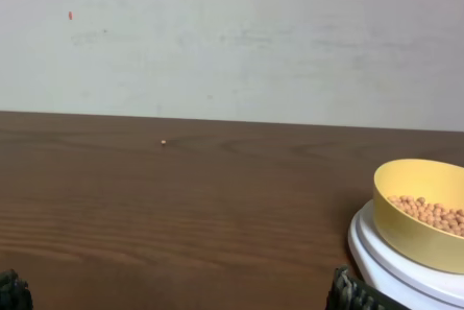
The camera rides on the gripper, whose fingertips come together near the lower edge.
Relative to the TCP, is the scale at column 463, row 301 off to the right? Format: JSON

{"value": true}

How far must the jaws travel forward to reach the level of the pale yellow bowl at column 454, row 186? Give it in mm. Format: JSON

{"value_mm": 212}

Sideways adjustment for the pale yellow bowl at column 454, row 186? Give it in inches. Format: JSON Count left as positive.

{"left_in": -10.2}

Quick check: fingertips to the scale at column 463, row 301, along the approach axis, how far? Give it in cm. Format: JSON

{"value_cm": 11.6}

